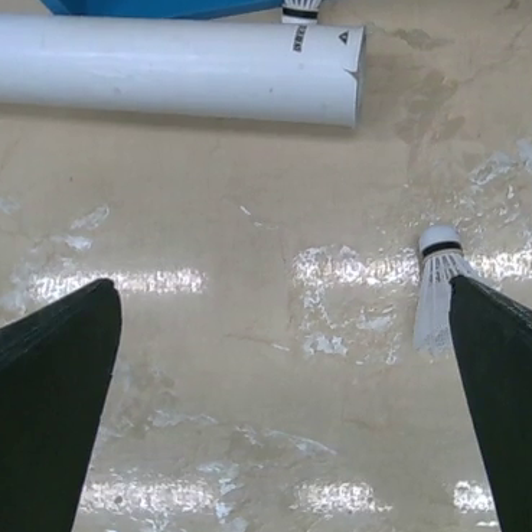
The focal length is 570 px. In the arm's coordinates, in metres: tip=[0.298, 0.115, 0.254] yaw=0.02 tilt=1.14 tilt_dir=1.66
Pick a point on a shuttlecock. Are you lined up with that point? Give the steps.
Shuttlecock: pixel (439, 286)
Going straight down, the gripper lands at: (346, 339)
Error right in the picture ≈ 0.060 m
Error up in the picture ≈ 0.029 m
Picture right, in the arm's axes = (cos(yaw), sin(yaw)) = (cos(0.02), sin(0.02)) = (1.000, 0.020)
Picture up, in the arm's axes = (-sin(yaw), cos(yaw)) = (-0.020, 1.000)
Move = error right · picture right + error up · picture up = 0.060 · (1.000, 0.020) + 0.029 · (-0.020, 1.000) = (0.059, 0.030) m
New position = tip + move = (0.298, 0.115) + (0.059, 0.030) = (0.357, 0.145) m
Length of the move = √(0.059² + 0.030²) = 0.066 m
Lined up (within 0.02 m)? 0.066 ≥ 0.02, so no
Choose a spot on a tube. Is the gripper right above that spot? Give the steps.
Tube: pixel (104, 67)
Going straight down, the gripper lands at: (346, 339)
Error right in the picture ≈ -0.150 m
Error up in the picture ≈ 0.177 m
Picture right, in the arm's axes = (cos(yaw), sin(yaw)) = (cos(0.02), sin(0.02)) = (1.000, 0.020)
Picture up, in the arm's axes = (-sin(yaw), cos(yaw)) = (-0.020, 1.000)
Move = error right · picture right + error up · picture up = -0.150 · (1.000, 0.020) + 0.177 · (-0.020, 1.000) = (-0.154, 0.174) m
New position = tip + move = (0.298, 0.115) + (-0.154, 0.174) = (0.144, 0.289) m
Length of the move = √((-0.154)² + 0.174²) = 0.232 m
Lined up (within 0.02 m)? 0.232 ≥ 0.02, so no
